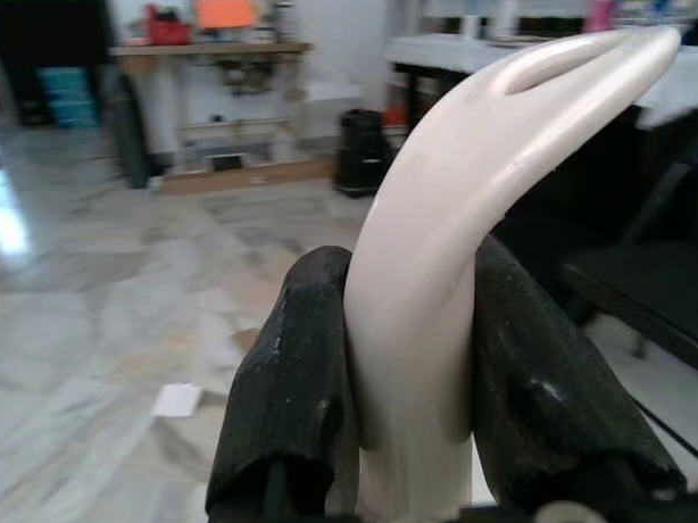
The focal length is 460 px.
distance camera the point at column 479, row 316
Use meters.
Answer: 0.068 meters
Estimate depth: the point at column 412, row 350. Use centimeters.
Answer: 6.4 centimeters
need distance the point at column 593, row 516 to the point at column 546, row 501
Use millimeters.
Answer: 9 millimeters
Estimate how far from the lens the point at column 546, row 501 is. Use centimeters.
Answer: 9.1 centimeters
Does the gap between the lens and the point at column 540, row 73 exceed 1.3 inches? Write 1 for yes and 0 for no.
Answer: 1
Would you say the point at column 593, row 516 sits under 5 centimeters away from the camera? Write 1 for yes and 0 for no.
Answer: 0
